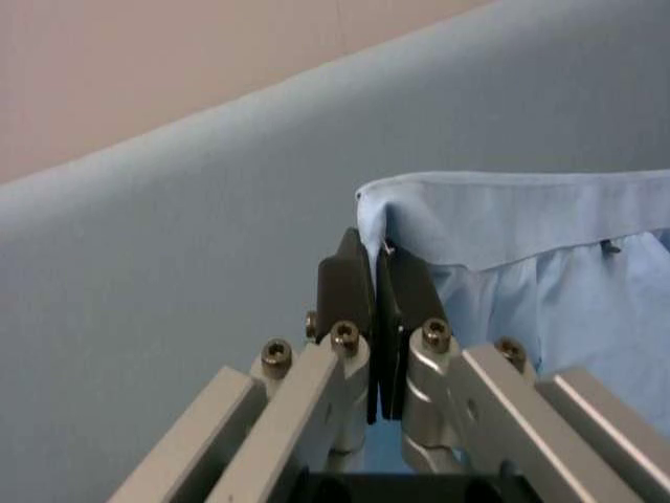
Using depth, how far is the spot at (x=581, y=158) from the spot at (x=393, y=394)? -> 47.7 centimetres
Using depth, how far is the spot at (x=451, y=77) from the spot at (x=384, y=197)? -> 32.5 centimetres
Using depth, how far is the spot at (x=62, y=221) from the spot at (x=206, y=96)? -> 21.2 centimetres
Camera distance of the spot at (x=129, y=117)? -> 46.5 centimetres
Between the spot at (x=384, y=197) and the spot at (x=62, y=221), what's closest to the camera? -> The spot at (x=384, y=197)
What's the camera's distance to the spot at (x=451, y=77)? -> 40.0 centimetres
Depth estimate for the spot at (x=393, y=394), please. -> 10.3 centimetres
